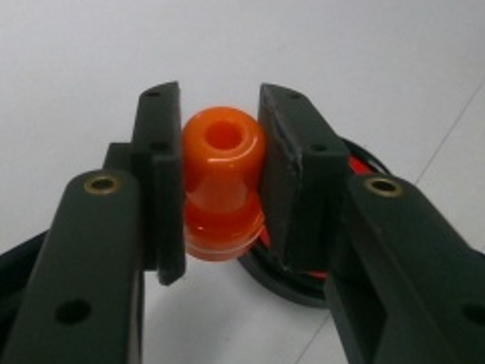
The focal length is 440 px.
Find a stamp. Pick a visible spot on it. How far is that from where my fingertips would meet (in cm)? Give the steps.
Where the fingertips would meet: pixel (208, 144), depth ≈ 10.8 cm
Stamp: pixel (222, 184), depth ≈ 10.0 cm
Forward = object depth - fingertip depth = 10.0 - 10.8 = -0.8 cm
Right of the fingertips ≈ 0.3 cm
Down from the fingertips ≈ 0.9 cm
Total distance = √(forward² + right² + down²) = √((-0.8)² + 0.3² + 0.9²) = 1.2 cm
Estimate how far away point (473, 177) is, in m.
0.186
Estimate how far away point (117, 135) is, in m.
0.181
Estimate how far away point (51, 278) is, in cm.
5.7
